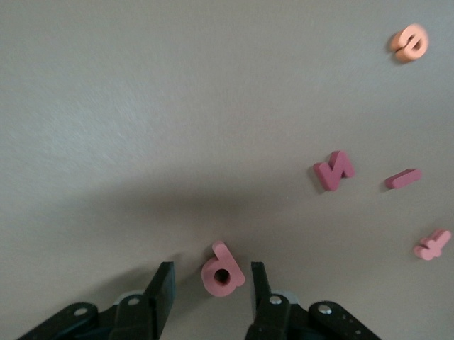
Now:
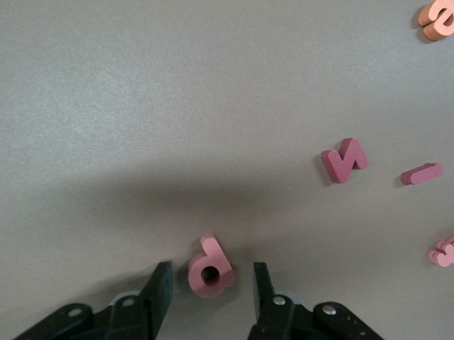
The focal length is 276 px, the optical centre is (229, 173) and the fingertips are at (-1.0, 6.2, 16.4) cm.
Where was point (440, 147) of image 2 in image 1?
[418, 154]
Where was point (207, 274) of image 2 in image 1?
[219, 275]
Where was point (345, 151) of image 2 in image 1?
[334, 162]
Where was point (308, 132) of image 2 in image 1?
[301, 148]
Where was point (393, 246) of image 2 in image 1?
[381, 244]
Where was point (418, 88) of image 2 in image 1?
[395, 104]
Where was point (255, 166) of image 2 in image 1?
[256, 180]
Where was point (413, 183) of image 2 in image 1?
[396, 187]
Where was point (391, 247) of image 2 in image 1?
[380, 245]
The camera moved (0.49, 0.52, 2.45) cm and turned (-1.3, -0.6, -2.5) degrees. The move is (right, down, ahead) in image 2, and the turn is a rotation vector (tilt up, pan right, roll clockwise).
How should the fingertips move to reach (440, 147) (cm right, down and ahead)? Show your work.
Same point in image 1: (418, 154)
Lens distortion: small
Corrected for the turn = (418, 154) rotated by (1.3, 0.6, 2.5) degrees = (423, 156)
Parallax in x = 423 - 440 = -17 px
Pixels from centre = 423 - 229 = 194 px
Depth = (focal length × move right - pixels from centre × move ahead) / parallax = (276 × 0.49 - 194 × 2.45) / (-17) = (135.24 - 475.3) / (-17) = -340.06 / (-17) = 20.0 cm
Right of the camera ≈ 15.5 cm
Down from the camera ≈ -1.9 cm
Offset = (right, down, depth) - fingertips = (15.5, -1.9, 20.0) - (-1.0, 6.2, 16.4) = (16.5, -8.1, 3.6) cm
Between the fingers? no
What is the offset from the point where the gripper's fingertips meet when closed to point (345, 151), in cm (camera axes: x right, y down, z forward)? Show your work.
Same point in image 1: (334, 162)
Lens distortion: small
Corrected for the turn = (334, 162) rotated by (1.3, 0.6, 2.5) degrees = (338, 160)
Parallax in y = 160 - 151 = 9 px, too small to triangulate
Estimated depth ≈ 17.1 cm
Right of the camera = (x - centre x) × depth / focal length = (345 - 229) × 17.1 / 276 = 7.2 cm
Down from the camera = (y - centre y) × depth / focal length = (151 - 173) × 17.1 / 276 = -1.4 cm
Offset = (right, down, depth) - fingertips = (7.2, -1.4, 17.1) - (-1.0, 6.2, 16.4) = (8.2, -7.6, 0.7) cm
Between the fingers? no
